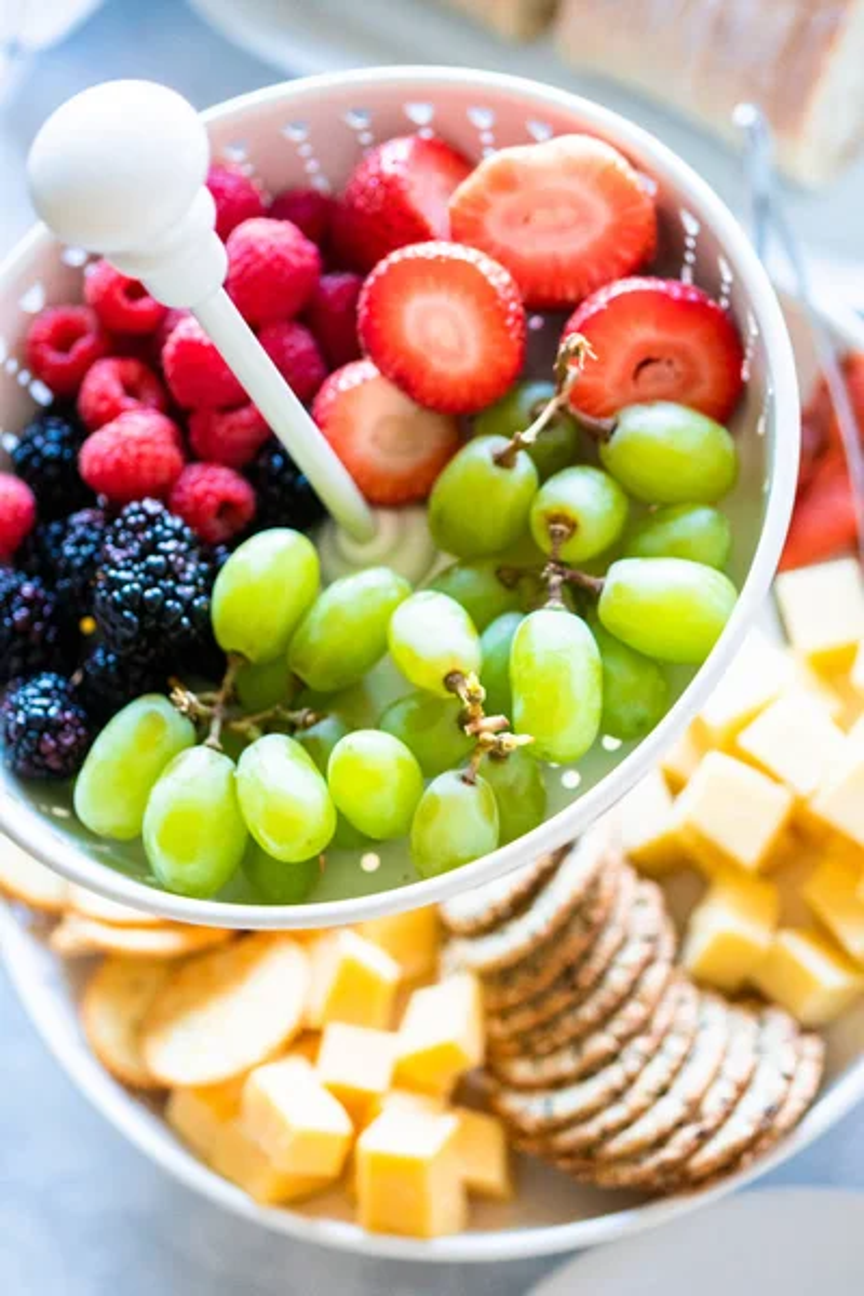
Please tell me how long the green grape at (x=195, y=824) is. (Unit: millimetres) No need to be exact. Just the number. 24
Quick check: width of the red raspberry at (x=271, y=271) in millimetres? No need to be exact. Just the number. 19
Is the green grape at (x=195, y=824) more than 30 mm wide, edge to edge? No
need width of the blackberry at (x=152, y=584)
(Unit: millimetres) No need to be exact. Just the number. 20
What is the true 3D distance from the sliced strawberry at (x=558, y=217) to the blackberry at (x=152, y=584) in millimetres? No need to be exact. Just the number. 97
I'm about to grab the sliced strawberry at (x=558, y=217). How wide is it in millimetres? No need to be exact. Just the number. 37
